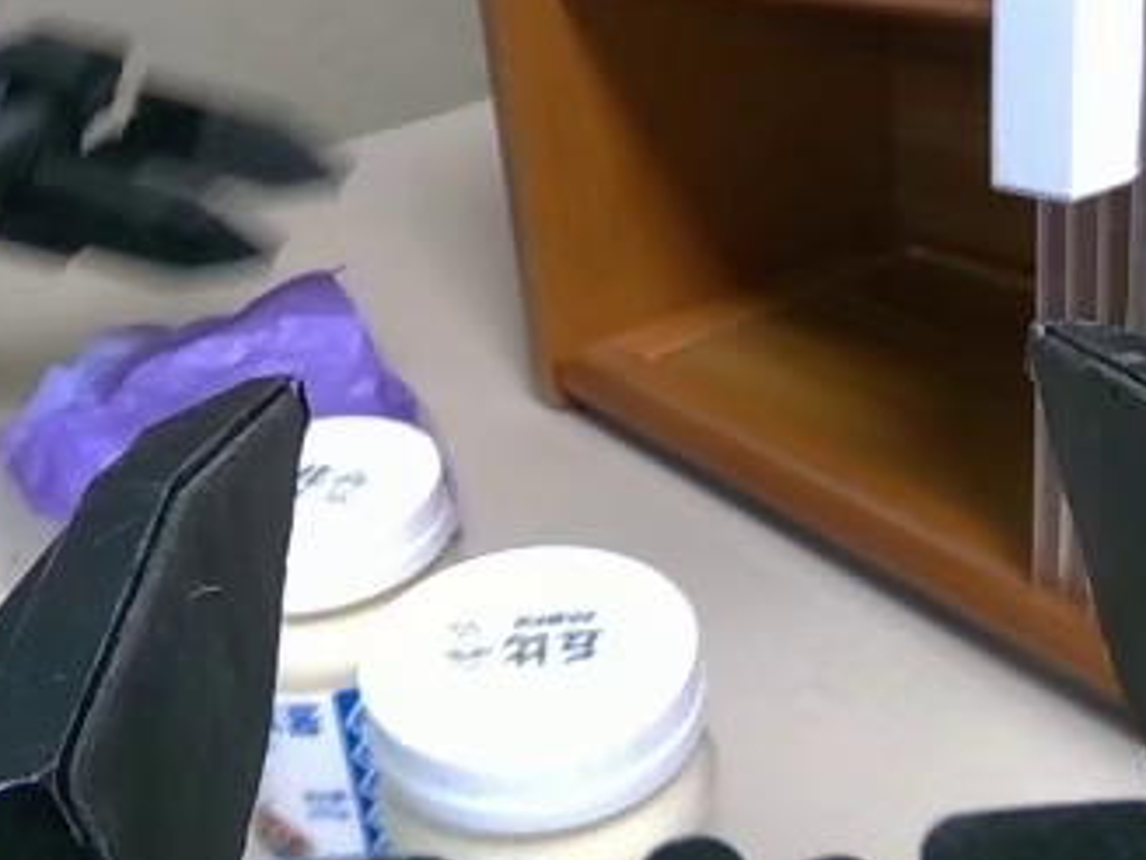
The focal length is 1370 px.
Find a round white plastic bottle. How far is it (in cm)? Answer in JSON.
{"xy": [532, 690], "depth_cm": 19.7}
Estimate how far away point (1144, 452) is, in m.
0.09
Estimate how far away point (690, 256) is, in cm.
49.7
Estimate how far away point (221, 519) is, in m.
0.09
